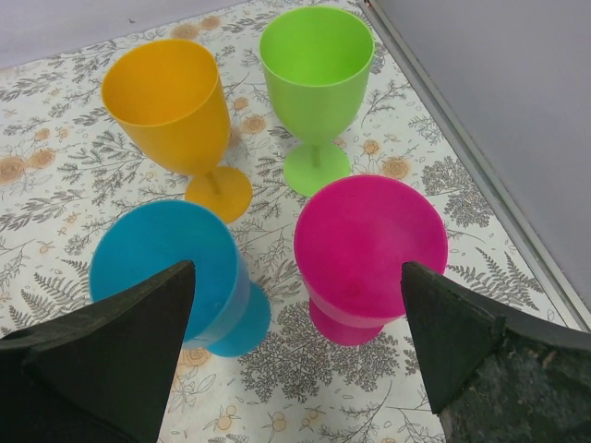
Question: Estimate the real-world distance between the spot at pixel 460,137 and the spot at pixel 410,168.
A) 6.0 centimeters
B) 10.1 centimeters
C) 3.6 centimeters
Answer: B

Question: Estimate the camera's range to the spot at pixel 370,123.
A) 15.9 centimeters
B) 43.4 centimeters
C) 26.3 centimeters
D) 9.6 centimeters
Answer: B

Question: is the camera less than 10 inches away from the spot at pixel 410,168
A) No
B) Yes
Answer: A

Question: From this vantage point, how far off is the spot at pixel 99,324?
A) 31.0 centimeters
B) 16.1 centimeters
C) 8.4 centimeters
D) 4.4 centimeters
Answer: C

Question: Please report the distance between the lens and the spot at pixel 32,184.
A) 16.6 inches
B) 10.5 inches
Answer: A

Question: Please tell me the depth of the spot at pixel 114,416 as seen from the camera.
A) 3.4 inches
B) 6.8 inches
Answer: A

